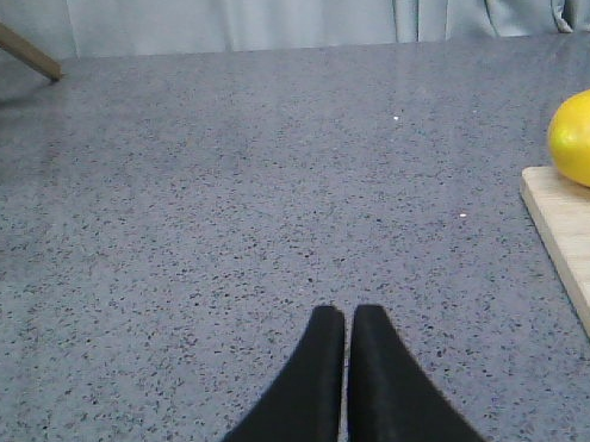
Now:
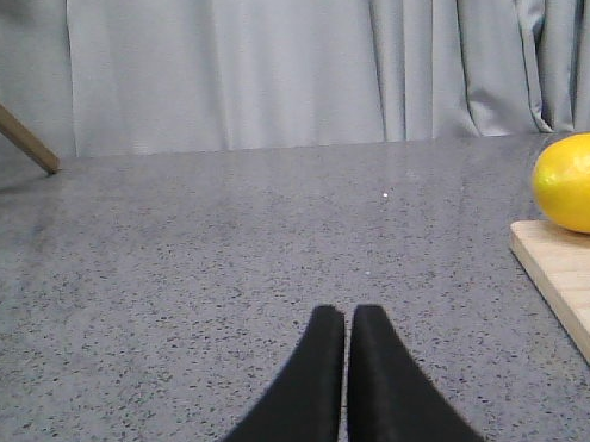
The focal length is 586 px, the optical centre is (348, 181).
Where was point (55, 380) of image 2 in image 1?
[88, 341]
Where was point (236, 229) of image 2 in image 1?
[247, 160]
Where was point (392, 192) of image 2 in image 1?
[403, 115]
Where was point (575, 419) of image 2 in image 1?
[572, 398]
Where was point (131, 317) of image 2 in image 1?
[153, 269]
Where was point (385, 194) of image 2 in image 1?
[395, 118]
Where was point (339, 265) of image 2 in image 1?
[350, 209]
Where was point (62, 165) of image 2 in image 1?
[64, 68]
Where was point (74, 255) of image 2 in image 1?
[89, 190]
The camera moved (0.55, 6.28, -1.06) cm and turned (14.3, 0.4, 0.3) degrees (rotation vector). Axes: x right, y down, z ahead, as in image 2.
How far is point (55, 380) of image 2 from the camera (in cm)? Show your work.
In image 1: (88, 341)
Lens distortion: small
Corrected for the turn = (88, 341) rotated by (-14.3, -0.4, -0.3) degrees = (56, 516)
Shift in y = 516 - 380 = 136 px
Pixels from centre = 516 - 181 = 335 px
Depth = (focal length × move down - pixels from centre × move ahead) / shift = (586 × 6.28 - 335 × (-1.06)) / 136 = (3680.08 - (-355.1)) / 136 = 4035.18 / 136 = 29.7 cm
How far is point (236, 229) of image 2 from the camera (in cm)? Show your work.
In image 1: (247, 160)
Lens distortion: small
Corrected for the turn = (247, 160) rotated by (-14.3, -0.4, -0.3) degrees = (241, 309)
Shift in y = 309 - 229 = 80 px
Pixels from centre = 309 - 181 = 128 px
Depth = (focal length × move down - pixels from centre × move ahead) / shift = (586 × 6.28 - 128 × (-1.06)) / 80 = (3680.08 - (-135.68)) / 80 = 3815.76 / 80 = 47.7 cm
